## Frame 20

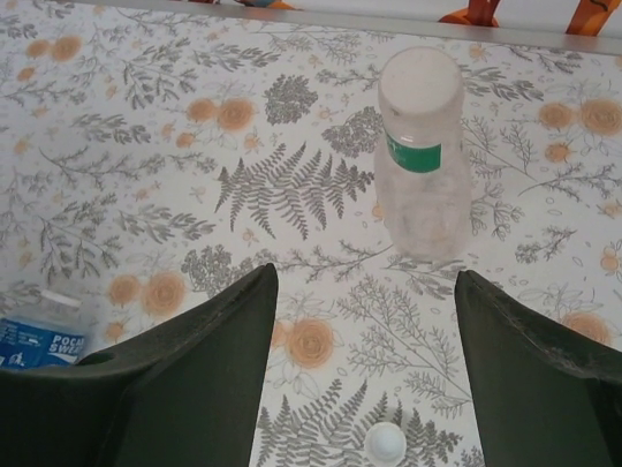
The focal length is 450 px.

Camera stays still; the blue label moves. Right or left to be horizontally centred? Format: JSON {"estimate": "right"}
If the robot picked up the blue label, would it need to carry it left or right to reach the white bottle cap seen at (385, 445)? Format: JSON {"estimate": "right"}
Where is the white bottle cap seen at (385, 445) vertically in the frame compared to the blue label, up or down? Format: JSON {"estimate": "down"}
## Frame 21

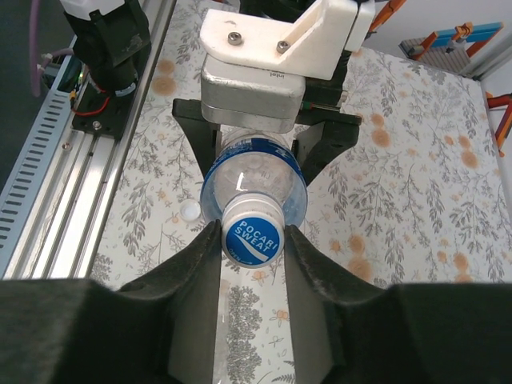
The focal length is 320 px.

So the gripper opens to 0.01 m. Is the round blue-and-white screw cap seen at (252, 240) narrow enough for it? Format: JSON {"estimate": false}
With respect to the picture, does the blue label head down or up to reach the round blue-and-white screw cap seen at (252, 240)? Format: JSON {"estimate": "down"}
